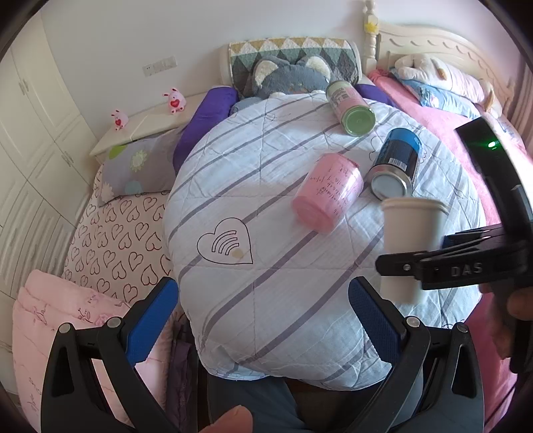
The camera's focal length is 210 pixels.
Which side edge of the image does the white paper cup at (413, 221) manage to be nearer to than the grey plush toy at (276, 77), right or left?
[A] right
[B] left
[A]

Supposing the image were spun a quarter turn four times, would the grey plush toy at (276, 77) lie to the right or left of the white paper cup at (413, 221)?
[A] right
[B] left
[B]

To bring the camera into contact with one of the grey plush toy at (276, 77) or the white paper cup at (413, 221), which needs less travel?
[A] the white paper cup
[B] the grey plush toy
[A]

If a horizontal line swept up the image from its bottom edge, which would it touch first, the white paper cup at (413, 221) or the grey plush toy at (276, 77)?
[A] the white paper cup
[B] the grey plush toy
[A]

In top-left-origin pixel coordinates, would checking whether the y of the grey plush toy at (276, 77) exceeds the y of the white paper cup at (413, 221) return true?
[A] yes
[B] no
[B]

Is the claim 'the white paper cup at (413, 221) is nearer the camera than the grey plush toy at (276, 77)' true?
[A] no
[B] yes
[B]

